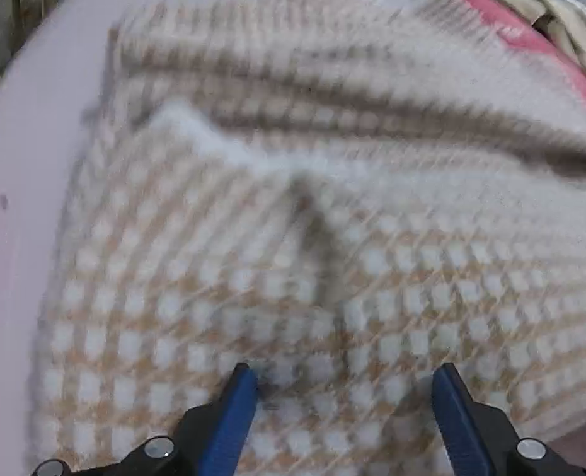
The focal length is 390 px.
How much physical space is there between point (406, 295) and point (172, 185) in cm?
9.4

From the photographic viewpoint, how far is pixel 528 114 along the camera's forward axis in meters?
0.230

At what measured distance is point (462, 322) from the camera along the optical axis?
12.2 centimetres

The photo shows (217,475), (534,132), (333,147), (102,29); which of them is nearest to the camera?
(217,475)

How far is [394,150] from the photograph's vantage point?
0.650 ft

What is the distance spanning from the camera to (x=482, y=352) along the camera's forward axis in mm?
119

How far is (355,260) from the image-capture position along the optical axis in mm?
130

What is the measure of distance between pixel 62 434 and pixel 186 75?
0.172 meters

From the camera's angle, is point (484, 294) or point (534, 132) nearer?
point (484, 294)

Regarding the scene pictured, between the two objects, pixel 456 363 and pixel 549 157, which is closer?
pixel 456 363

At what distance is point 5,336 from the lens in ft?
0.403

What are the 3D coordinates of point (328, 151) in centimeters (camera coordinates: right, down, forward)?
(1.7, -4.3, 19.0)

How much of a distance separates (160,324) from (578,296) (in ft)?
0.564

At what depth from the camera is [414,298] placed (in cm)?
12.5

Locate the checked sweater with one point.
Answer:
[327,210]

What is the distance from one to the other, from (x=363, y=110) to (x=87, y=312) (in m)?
0.163

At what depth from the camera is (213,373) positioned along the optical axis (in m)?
0.118

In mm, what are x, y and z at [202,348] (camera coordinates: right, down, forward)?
(-29, 34, 115)
